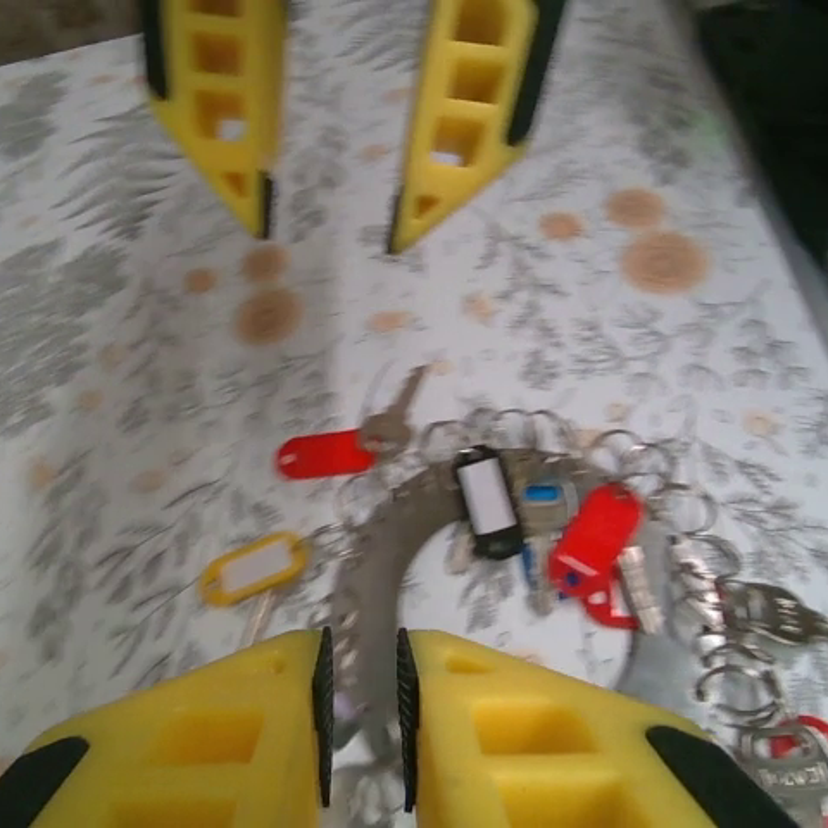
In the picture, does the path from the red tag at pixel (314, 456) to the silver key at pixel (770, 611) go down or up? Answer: down
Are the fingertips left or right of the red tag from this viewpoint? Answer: right
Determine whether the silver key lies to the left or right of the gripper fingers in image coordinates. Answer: right
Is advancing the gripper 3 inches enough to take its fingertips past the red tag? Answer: no
